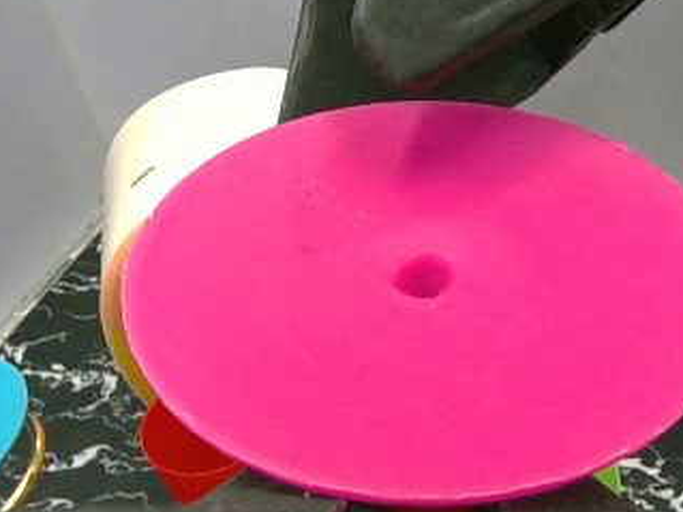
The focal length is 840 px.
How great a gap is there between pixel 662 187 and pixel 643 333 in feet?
0.091

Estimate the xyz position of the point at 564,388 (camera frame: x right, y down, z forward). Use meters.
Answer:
(0.024, 0.014, 0.088)

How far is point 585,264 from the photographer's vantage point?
101mm

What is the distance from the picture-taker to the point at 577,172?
115 mm

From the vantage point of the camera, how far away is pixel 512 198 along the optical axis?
0.112 meters

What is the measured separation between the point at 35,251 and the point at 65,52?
221 mm

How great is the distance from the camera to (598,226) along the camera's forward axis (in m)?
0.107

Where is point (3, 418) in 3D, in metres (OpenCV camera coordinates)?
(-0.103, 0.050, 0.270)

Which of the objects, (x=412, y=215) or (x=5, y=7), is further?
(x=5, y=7)

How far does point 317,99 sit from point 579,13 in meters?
0.063

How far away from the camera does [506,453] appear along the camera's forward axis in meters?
0.084

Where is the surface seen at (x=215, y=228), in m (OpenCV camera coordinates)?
(-0.016, -0.003, 0.108)

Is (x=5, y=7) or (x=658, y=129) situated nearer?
(x=658, y=129)

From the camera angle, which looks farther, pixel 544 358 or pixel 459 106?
pixel 459 106

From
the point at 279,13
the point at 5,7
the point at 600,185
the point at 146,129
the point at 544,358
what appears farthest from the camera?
the point at 5,7

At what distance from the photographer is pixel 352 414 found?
0.088 m

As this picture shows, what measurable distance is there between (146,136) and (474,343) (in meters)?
0.553

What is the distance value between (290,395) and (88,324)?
811mm

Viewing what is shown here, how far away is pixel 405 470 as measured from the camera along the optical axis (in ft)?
0.273

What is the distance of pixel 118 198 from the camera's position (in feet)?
1.949

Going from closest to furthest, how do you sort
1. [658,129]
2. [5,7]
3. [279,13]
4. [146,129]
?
[146,129]
[658,129]
[279,13]
[5,7]

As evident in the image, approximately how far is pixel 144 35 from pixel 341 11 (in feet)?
2.548

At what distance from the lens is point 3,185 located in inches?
35.70
